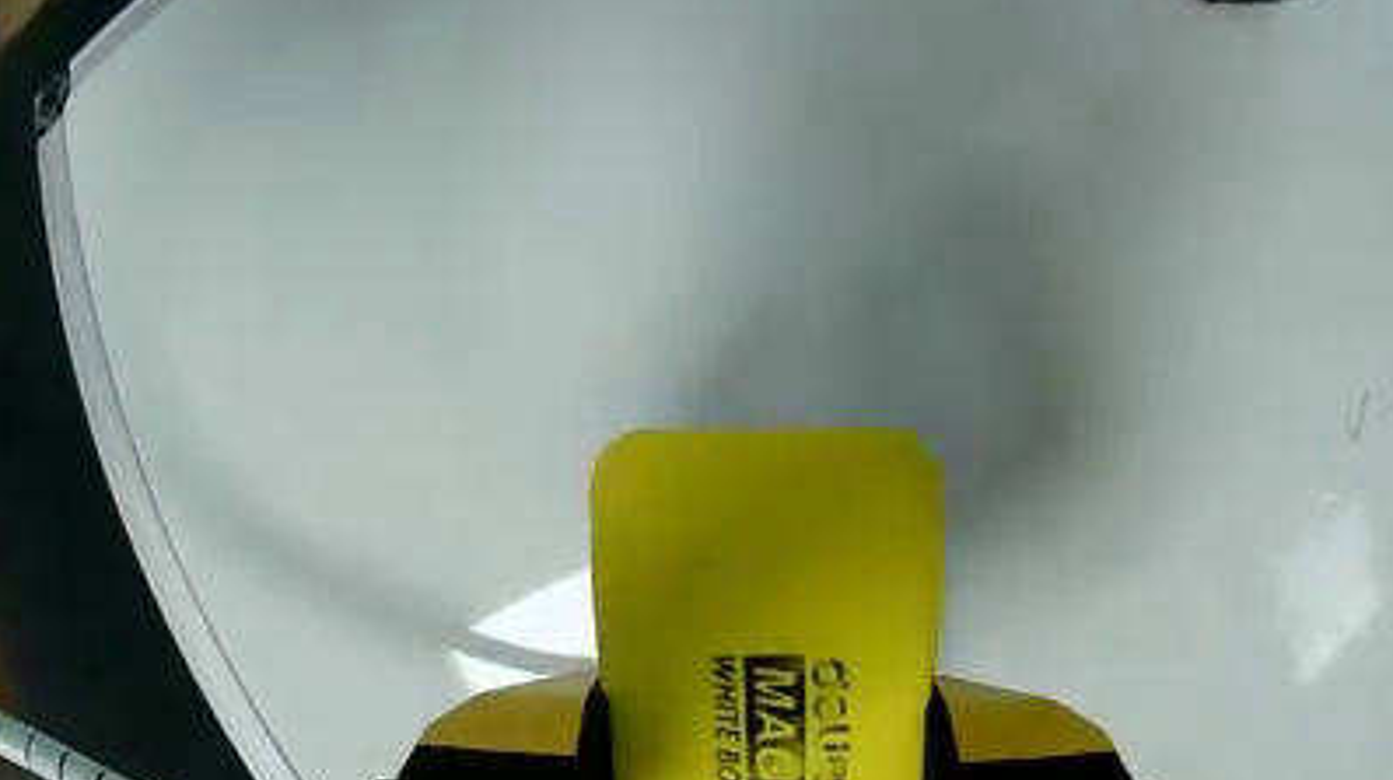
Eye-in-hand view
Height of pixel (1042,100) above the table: 0.0 cm
